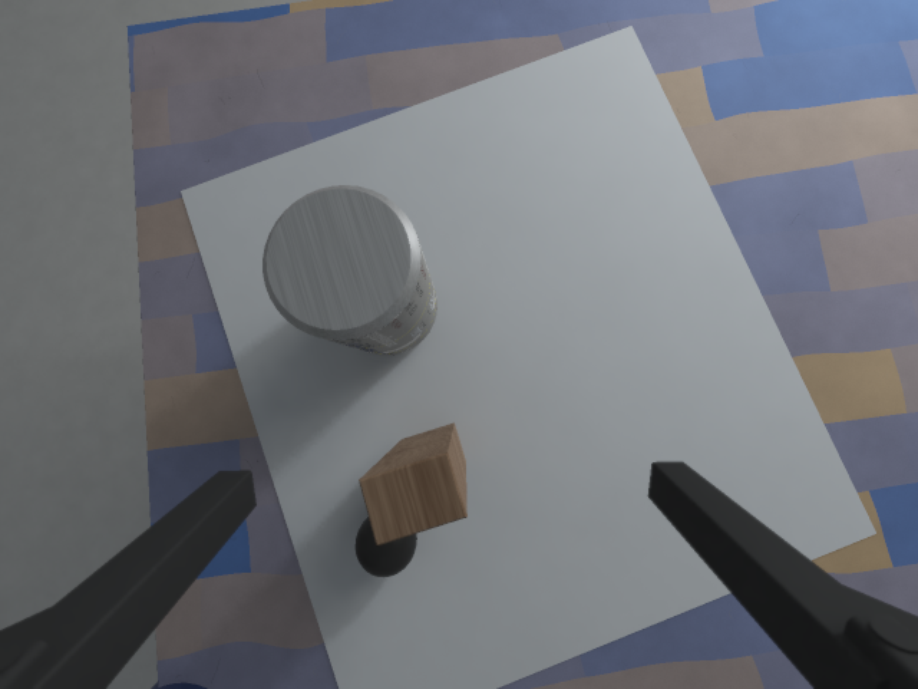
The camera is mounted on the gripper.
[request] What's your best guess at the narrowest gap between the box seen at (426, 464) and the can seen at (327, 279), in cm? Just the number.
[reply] 6
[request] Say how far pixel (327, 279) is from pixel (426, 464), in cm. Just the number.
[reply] 9
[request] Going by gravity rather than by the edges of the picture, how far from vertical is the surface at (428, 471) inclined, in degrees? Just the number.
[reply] 90
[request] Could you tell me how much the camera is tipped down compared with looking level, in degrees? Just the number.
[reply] 84
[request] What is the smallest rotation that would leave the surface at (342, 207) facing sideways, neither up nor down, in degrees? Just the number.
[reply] 90
